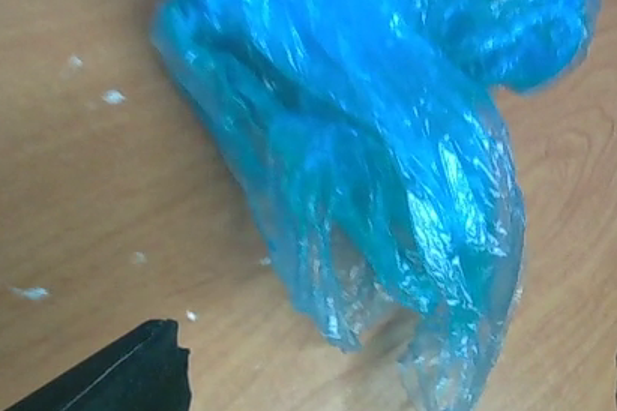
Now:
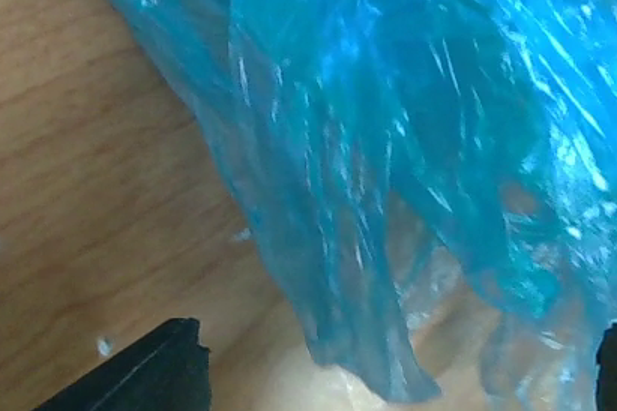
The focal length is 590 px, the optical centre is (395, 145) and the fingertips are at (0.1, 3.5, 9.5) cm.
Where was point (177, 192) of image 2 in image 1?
[232, 234]
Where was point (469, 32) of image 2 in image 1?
[372, 149]
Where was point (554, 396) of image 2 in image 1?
[437, 366]
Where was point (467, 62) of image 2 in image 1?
[371, 163]
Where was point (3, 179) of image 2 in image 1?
[147, 224]
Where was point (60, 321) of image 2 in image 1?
[170, 298]
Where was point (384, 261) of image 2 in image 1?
[327, 254]
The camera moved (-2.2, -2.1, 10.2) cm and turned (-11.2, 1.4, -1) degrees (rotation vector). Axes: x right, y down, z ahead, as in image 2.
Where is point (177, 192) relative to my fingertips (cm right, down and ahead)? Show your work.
Same point in image 1: (232, 234)
Lens distortion: small
Corrected for the turn = (232, 234) rotated by (11.2, -1.4, 1) degrees = (217, 115)
Disparity in y = 115 - 192 = -77 px
Pixels from centre = 115 - 145 = -30 px
Depth = (focal length × move down - pixels from centre × move ahead) / disparity = (590 × (-2.1) - (-30) × 10.2) / (-77) = (-1239 - (-306)) / (-77) = -933 / (-77) = 12.1 cm
Right of the camera = (x - centre x) × depth / focal length = (177 - 395) × 12.1 / 590 = -4.5 cm
Down from the camera = (y - centre y) × depth / focal length = (192 - 145) × 12.1 / 590 = 1.0 cm
Offset = (right, down, depth) - fingertips = (-4.5, 1.0, 12.1) - (0.1, 3.5, 9.5) = (-4.6, -2.5, 2.6) cm
Between the fingers? no
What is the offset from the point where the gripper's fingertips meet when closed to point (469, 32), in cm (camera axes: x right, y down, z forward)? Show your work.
Same point in image 1: (372, 149)
Lens distortion: small
Corrected for the turn = (372, 149) rotated by (11.2, -1.4, 1) degrees = (358, 32)
Disparity in x = 358 - 469 = -111 px
Pixels from centre = 358 - 395 = -37 px
Depth = (focal length × move right - pixels from centre × move ahead) / disparity = (590 × (-2.2) - (-37) × 10.2) / (-111) = (-1298 - (-377.4)) / (-111) = -920.6 / (-111) = 8.3 cm
Right of the camera = (x - centre x) × depth / focal length = (469 - 395) × 8.3 / 590 = 1.0 cm
Down from the camera = (y - centre y) × depth / focal length = (32 - 145) × 8.3 / 590 = -1.6 cm
Offset = (right, down, depth) - fingertips = (1.0, -1.6, 8.3) - (0.1, 3.5, 9.5) = (0.9, -5.1, -1.2) cm
Between the fingers? no
